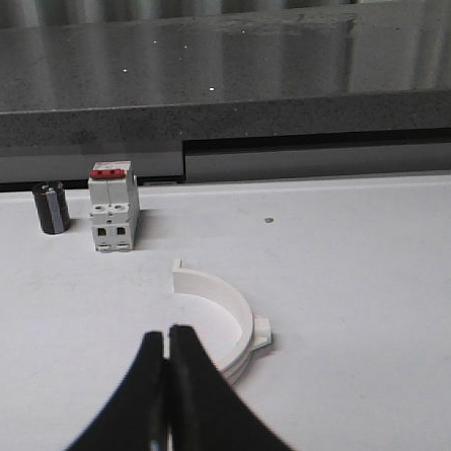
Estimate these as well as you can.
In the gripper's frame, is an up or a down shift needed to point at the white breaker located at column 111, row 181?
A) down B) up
A
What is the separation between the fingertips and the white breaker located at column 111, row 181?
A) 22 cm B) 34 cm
B
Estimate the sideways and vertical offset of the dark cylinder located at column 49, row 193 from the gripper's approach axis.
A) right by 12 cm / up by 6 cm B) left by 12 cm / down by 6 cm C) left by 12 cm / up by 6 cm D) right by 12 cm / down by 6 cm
B
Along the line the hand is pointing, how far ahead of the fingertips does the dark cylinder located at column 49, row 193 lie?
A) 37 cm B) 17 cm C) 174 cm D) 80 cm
A
